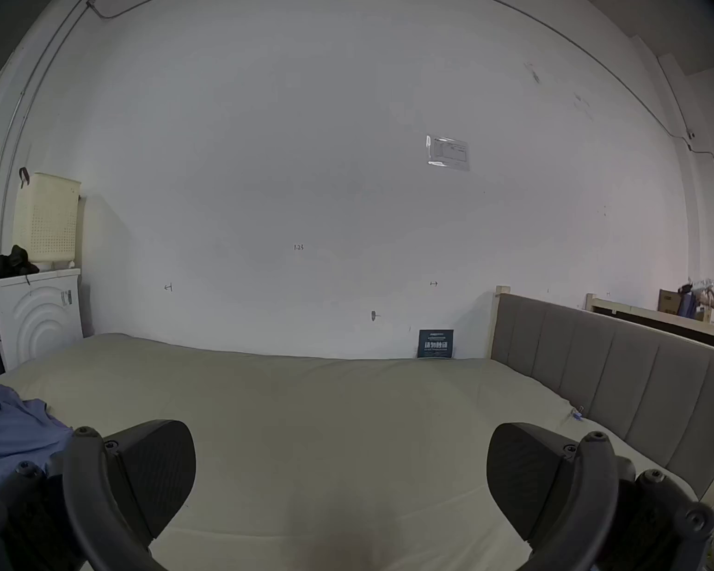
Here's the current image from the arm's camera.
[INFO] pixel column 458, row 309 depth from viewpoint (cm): 119.8
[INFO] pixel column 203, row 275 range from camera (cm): 105.9
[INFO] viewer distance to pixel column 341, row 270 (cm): 112.5
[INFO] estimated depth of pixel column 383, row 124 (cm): 108.3
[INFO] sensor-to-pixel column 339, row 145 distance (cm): 107.3
